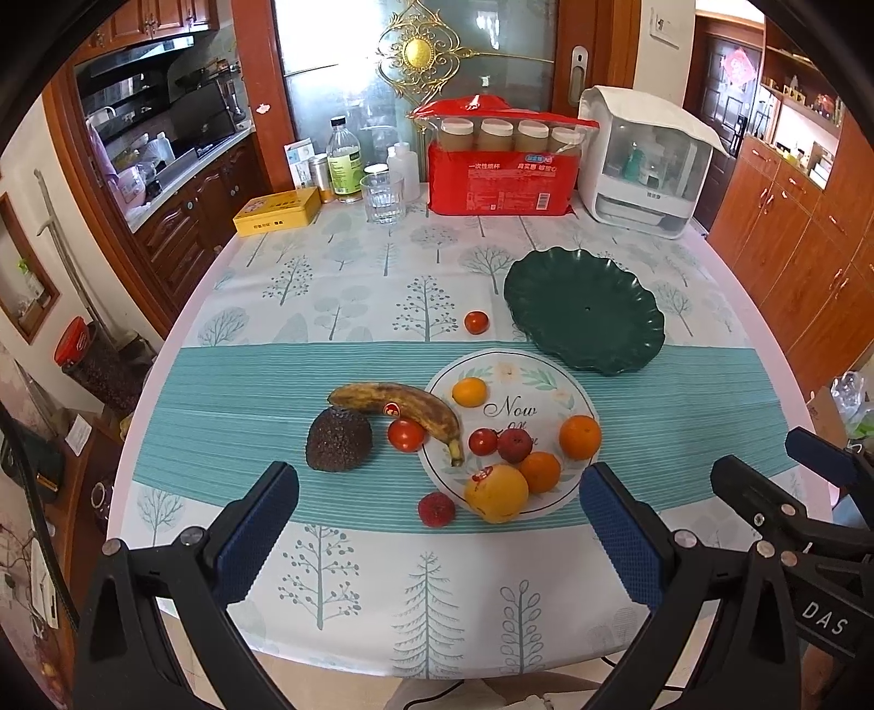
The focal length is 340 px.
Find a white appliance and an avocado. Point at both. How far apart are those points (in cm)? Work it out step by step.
White appliance: pixel (648, 161), depth ≈ 46.0 cm
Avocado: pixel (341, 437), depth ≈ 29.0 cm
Offset across the image ≈ 68.2 cm
Depth offset = 46.0 - 29.0 = 17.0 cm
Straight-line distance = sqrt(offset across the image^2 + depth offset^2) = sqrt(68.2^2 + 17.0^2) = 70.3 cm
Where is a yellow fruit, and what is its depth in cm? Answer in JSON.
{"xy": [496, 491], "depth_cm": 26.3}
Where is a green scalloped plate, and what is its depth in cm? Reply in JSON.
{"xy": [587, 312], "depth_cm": 43.3}
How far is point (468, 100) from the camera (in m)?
0.429
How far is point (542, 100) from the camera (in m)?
0.550
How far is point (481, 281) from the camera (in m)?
0.480
